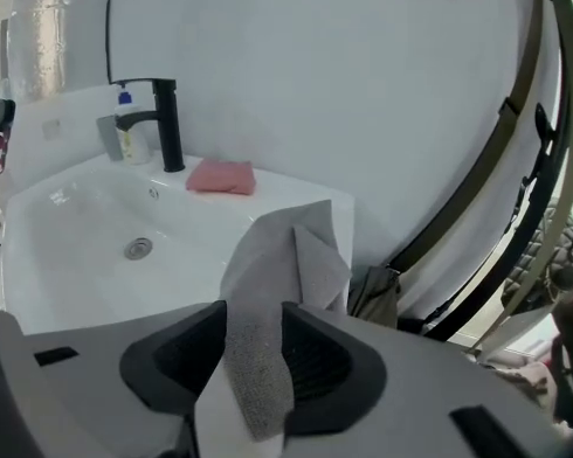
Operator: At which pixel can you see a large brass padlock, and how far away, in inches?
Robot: Not in this picture
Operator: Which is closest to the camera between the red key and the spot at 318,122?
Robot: No red key visible
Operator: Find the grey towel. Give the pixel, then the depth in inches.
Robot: 284,256, 6.8 inches
